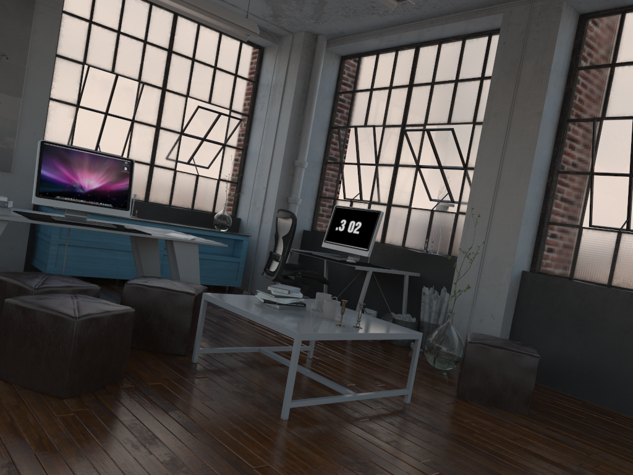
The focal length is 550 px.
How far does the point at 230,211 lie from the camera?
24.0 ft

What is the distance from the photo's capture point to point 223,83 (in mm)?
6951

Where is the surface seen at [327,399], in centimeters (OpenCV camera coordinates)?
(6, 78, 291)

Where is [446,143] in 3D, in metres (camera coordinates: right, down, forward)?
(1.29, -1.09, 5.45)

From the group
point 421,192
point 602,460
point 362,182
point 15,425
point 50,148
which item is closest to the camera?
point 15,425

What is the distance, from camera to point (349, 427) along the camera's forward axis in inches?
110

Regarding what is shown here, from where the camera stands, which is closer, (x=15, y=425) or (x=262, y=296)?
(x=15, y=425)

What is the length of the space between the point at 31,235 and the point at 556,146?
5.15 m

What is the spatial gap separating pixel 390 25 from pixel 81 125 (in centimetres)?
354

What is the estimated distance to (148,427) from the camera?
7.76 ft

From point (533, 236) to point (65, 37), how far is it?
16.6 ft

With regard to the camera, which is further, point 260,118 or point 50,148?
point 260,118

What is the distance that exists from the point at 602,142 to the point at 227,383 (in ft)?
11.5

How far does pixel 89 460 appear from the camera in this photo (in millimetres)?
2001

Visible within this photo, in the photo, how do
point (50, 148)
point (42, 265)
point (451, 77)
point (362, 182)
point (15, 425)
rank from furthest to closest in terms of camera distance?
point (362, 182) > point (451, 77) > point (42, 265) > point (50, 148) > point (15, 425)

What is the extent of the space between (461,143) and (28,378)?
3531 centimetres

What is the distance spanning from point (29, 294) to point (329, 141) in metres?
4.76

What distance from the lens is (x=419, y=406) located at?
3359 mm

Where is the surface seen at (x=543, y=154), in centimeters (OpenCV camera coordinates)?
(194, -84, 470)

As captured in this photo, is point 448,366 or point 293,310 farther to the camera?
point 448,366

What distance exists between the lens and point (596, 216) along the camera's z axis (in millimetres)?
4620

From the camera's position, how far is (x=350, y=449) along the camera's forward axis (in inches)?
99.2

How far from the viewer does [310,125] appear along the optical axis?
6713 mm
